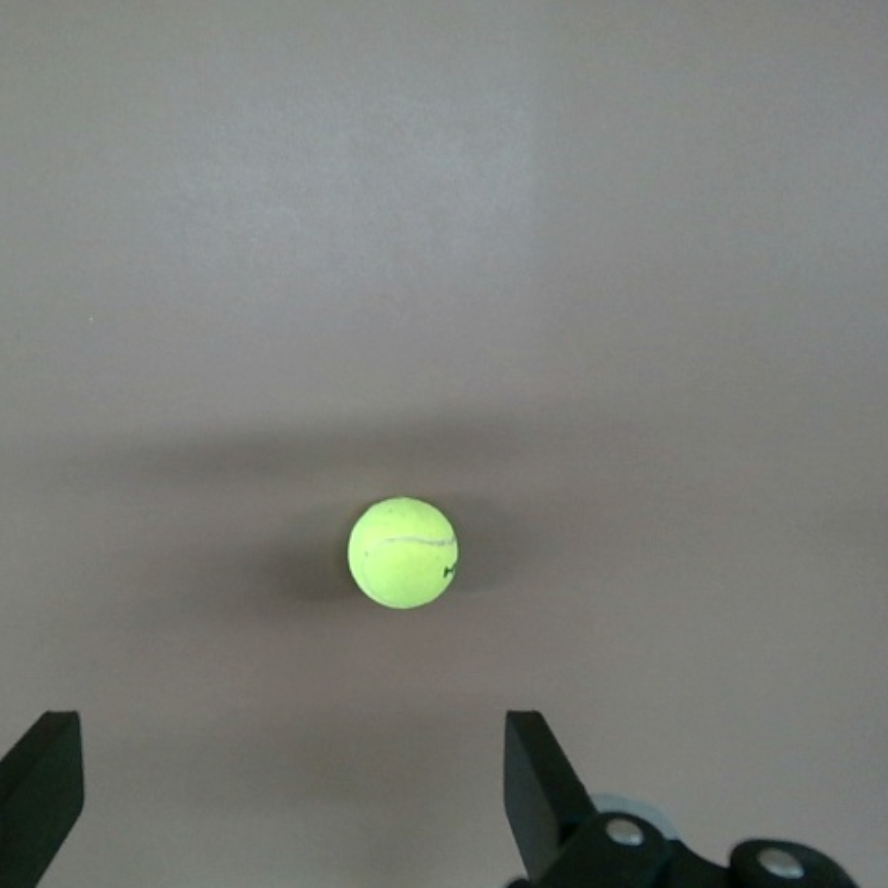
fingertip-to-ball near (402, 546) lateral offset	0.045 meters to the right
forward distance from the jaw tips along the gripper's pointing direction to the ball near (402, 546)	0.243 meters
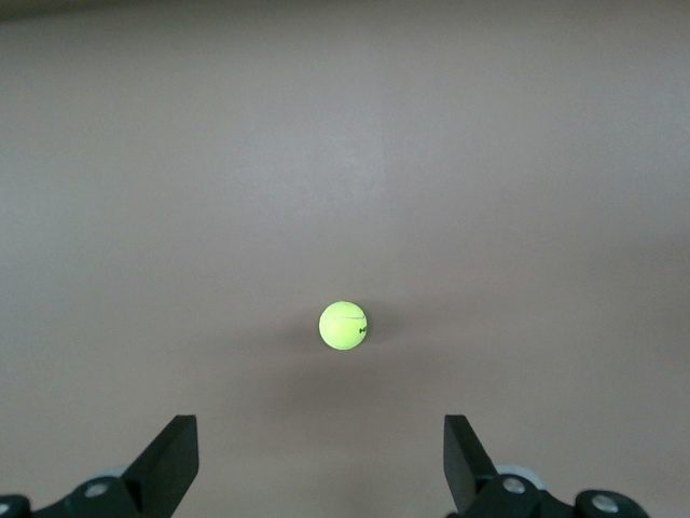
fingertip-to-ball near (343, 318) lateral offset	0.003 meters to the right
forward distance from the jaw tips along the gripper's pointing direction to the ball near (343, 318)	0.388 meters
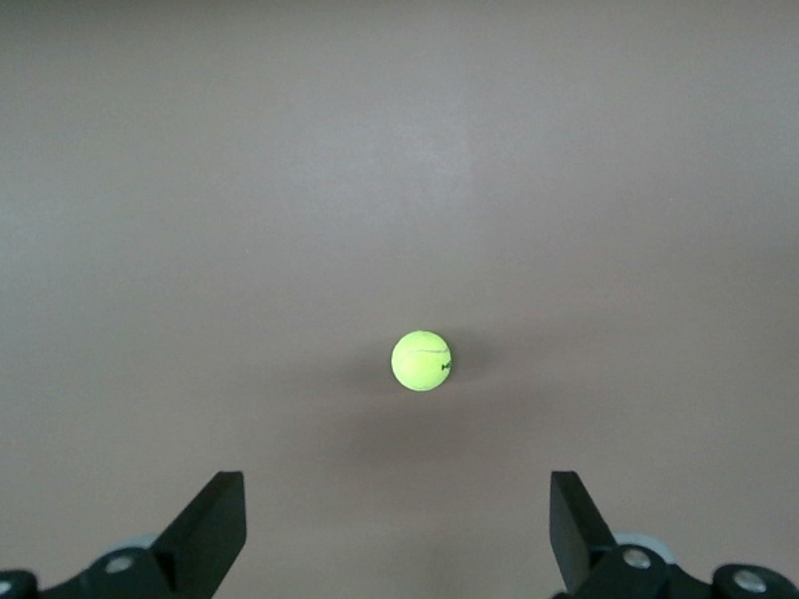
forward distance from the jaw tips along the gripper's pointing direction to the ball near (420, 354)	0.386 meters
